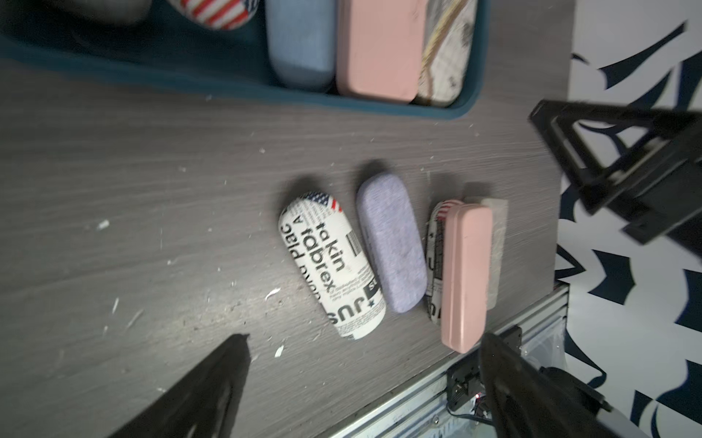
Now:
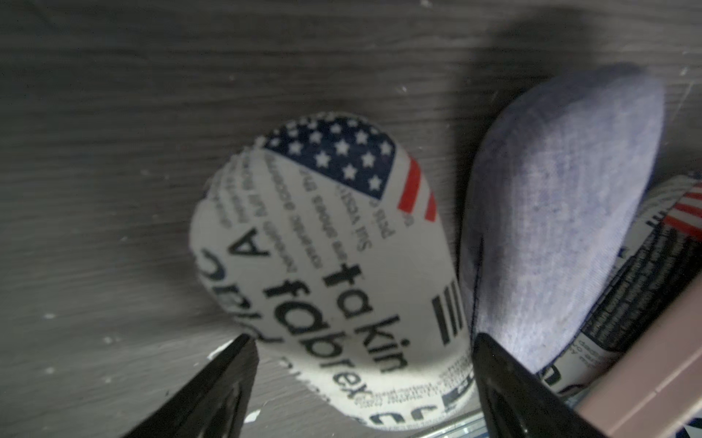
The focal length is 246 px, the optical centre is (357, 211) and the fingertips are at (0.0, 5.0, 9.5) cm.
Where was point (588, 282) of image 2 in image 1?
[404, 235]
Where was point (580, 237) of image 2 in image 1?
[388, 217]
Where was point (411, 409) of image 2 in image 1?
[353, 301]
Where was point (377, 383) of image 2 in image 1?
[336, 279]
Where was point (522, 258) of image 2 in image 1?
[374, 226]
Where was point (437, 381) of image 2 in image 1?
[358, 277]
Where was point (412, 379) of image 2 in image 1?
[348, 274]
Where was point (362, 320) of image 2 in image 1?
[327, 241]
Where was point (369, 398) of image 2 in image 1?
[335, 292]
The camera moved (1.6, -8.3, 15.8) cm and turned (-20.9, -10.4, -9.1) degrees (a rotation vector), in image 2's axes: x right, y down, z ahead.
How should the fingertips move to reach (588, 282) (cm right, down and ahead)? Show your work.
Same point in image 1: (404, 235)
Lens distortion: small
With the camera's turn undone = (404, 235) rotated by (20.9, 10.4, 9.1) degrees = (457, 154)
Shift in x = 457 − 588 = -131 px
Pixels from centre = 457 − 357 = 100 px
Depth = (focal length × move right − pixels from centre × move ahead) / shift = (246 × 1.6 − 100 × 15.8) / (-131) = (393.6 − 1580) / (-131) = -1186.4 / (-131) = 9.1 cm
Right of the camera = (x − centre x) × depth / focal length = (588 − 357) × 9.1 / 246 = 8.5 cm
Down from the camera = (y − centre y) × depth / focal length = (282 − 211) × 9.1 / 246 = 2.6 cm
From the fingertips = (right, down, depth) − fingertips = (8.5, 2.6, 9.1) − (0.0, 5.0, 9.5) = (8.5, -2.4, -0.4) cm
Between the fingers? no
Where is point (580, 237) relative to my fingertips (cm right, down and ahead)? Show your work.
Same point in image 1: (388, 217)
Lens distortion: small
With the camera's turn undone = (388, 217) rotated by (20.9, 10.4, 9.1) degrees = (445, 132)
Shift in x = 445 − 580 = -135 px
Pixels from centre = 445 − 357 = 88 px
Depth = (focal length × move right − pixels from centre × move ahead) / shift = (246 × 1.6 − 88 × 15.8) / (-135) = (393.6 − 1390.4) / (-135) = -996.8 / (-135) = 7.4 cm
Right of the camera = (x − centre x) × depth / focal length = (580 − 357) × 7.4 / 246 = 6.7 cm
Down from the camera = (y − centre y) × depth / focal length = (237 − 211) × 7.4 / 246 = 0.8 cm
From the fingertips = (right, down, depth) − fingertips = (6.7, 0.8, 7.4) − (0.0, 5.0, 9.5) = (6.7, -4.2, -2.1) cm
Between the fingers? no
